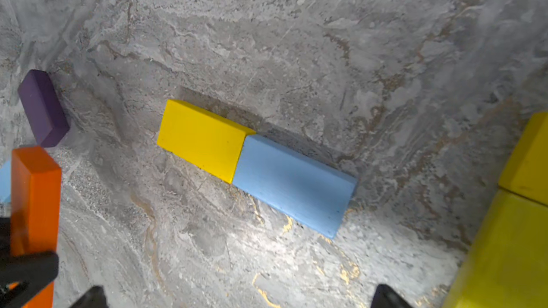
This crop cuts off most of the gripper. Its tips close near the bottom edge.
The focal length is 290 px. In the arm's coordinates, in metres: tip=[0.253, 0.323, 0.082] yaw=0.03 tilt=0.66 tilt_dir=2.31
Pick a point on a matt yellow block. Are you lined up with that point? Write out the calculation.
Matt yellow block: at (535, 254)
Spot straight below the gripper: (303, 239)
Error right in the image ≈ 0.090 m
Error up in the image ≈ 0.013 m (measured parallel to the ground, though from here the point appears below the landing spot)
Image right, in the arm's axes = (cos(yaw), sin(yaw)) = (cos(0.03), sin(0.03)) = (1.000, 0.030)
Image up, in the arm's axes = (-sin(yaw), cos(yaw)) = (-0.030, 1.000)
Move = error right · image right + error up · image up = 0.090 · (1.000, 0.030) + 0.013 · (-0.030, 1.000) = (0.090, 0.016) m
Target = tip + move = (0.253, 0.323) + (0.090, 0.016) = (0.343, 0.339) m
Distance to move = √(0.090² + 0.016²) = 0.091 m
Lined up (within 0.02 m)? 0.091 ≥ 0.02, so no
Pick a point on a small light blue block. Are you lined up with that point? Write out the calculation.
Small light blue block: at (285, 178)
Spot straight below the gripper: (303, 239)
Error right in the image ≈ -0.005 m
Error up in the image ≈ 0.033 m
Image right, in the arm's axes = (cos(yaw), sin(yaw)) = (cos(0.03), sin(0.03)) = (1.000, 0.030)
Image up, in the arm's axes = (-sin(yaw), cos(yaw)) = (-0.030, 1.000)
Move = error right · image right + error up · image up = -0.005 · (1.000, 0.030) + 0.033 · (-0.030, 1.000) = (-0.006, 0.033) m
Target = tip + move = (0.253, 0.323) + (-0.006, 0.033) = (0.247, 0.356) m
Distance to move = √((-0.006)² + 0.033²) = 0.034 m
Lined up (within 0.02 m)? 0.034 ≥ 0.02, so no
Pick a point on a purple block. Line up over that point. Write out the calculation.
Purple block: at (37, 94)
Spot straight below the gripper: (303, 239)
Error right in the image ≈ -0.233 m
Error up in the image ≈ 0.089 m
Image right, in the arm's axes = (cos(yaw), sin(yaw)) = (cos(0.03), sin(0.03)) = (1.000, 0.030)
Image up, in the arm's axes = (-sin(yaw), cos(yaw)) = (-0.030, 1.000)
Move = error right · image right + error up · image up = -0.233 · (1.000, 0.030) + 0.089 · (-0.030, 1.000) = (-0.236, 0.082) m
Target = tip + move = (0.253, 0.323) + (-0.236, 0.082) = (0.017, 0.405) m
Distance to move = √((-0.236)² + 0.082²) = 0.250 m
Lined up to begin with (within 0.02 m)? 0.250 ≥ 0.02, so no
